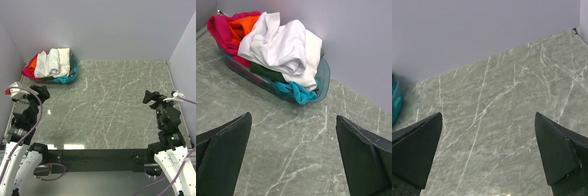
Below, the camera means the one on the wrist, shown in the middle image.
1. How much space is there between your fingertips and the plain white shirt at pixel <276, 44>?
35.4 centimeters
